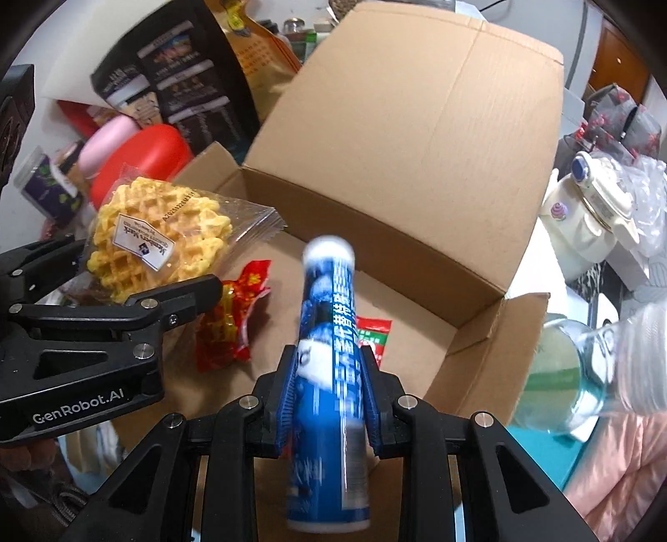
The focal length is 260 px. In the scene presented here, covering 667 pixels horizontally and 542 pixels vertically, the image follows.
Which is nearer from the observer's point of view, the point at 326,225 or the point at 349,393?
the point at 349,393

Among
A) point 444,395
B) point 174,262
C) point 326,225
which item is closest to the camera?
point 174,262

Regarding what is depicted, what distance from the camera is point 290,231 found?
0.845 ft

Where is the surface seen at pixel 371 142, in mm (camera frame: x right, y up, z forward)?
(31, 99, 159)

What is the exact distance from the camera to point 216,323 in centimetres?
19.9

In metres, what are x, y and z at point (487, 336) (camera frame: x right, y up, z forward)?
(0.097, -0.032, 0.131)

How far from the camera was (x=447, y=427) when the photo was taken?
6.6cm

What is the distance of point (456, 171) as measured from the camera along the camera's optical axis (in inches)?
5.44

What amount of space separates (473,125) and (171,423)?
0.732 ft

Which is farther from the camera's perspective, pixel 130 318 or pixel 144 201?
pixel 144 201

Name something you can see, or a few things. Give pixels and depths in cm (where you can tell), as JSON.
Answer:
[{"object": "wooden door", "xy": [617, 63]}, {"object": "white kettle", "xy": [592, 213]}, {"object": "open box", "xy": [417, 175], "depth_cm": 14.9}]

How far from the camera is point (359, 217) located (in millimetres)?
171

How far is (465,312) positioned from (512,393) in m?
0.102

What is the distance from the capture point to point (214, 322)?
0.652 ft

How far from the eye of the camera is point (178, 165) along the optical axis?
162 millimetres

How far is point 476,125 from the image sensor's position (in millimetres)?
128

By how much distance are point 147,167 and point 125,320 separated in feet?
0.451
